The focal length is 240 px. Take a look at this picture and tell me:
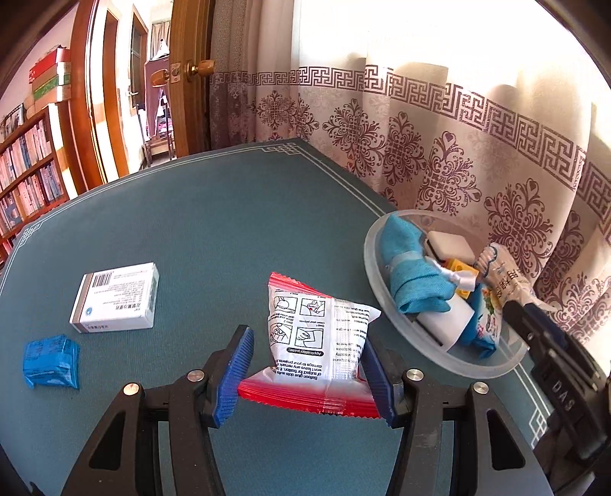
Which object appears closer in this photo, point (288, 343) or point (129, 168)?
point (288, 343)

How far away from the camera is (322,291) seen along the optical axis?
0.223m

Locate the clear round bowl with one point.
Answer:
(493,372)

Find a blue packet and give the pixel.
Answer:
(52, 361)

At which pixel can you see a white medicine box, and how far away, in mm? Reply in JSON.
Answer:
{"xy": [118, 298], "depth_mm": 166}

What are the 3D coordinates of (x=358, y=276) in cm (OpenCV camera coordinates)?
(5.3, 0.8, 24.1)

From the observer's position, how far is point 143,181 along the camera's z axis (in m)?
0.346

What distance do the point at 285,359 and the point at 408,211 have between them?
0.858 feet

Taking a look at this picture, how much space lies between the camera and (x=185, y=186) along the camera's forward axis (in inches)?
13.26

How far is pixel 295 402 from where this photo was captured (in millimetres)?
86

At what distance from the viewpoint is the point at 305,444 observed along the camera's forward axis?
5.13 inches

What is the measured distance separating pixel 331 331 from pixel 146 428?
87 millimetres

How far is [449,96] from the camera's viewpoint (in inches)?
7.66

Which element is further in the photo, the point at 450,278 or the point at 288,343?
the point at 450,278

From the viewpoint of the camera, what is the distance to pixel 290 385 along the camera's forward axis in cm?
8.7

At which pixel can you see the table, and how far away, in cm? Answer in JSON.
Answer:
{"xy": [229, 229], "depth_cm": 27.3}

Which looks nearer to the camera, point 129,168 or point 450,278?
point 450,278

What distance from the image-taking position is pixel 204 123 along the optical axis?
67.7cm

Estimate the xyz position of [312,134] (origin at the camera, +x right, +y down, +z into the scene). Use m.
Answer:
(0.012, -0.306, 0.477)

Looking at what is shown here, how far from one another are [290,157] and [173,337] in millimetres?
396

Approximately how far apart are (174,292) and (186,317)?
34 millimetres

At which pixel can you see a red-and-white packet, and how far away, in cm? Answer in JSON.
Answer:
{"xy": [317, 336], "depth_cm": 10.1}
